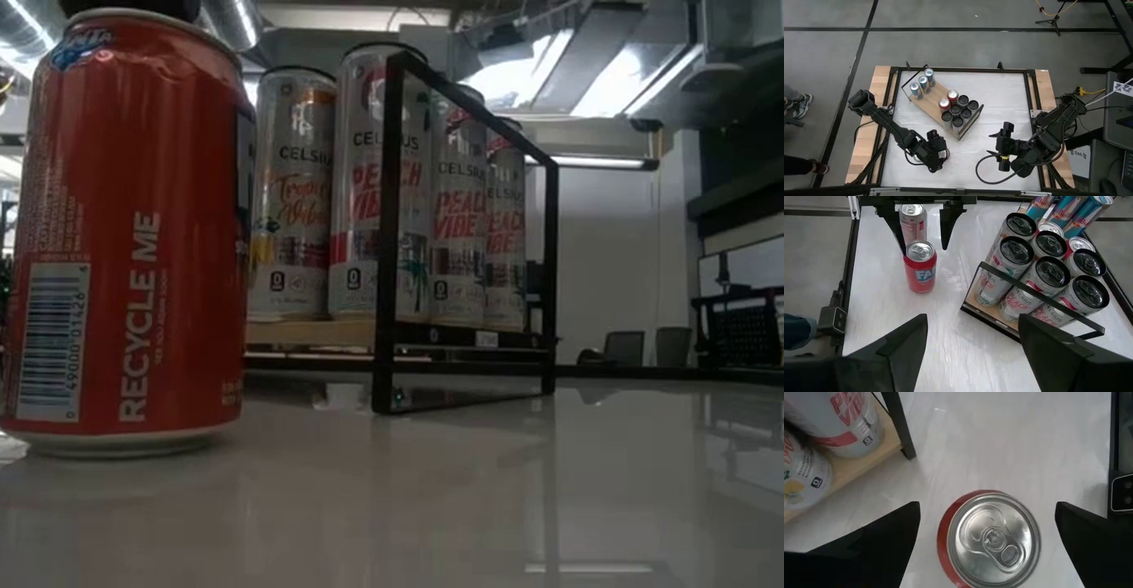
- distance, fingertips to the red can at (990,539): 1.7 centimeters
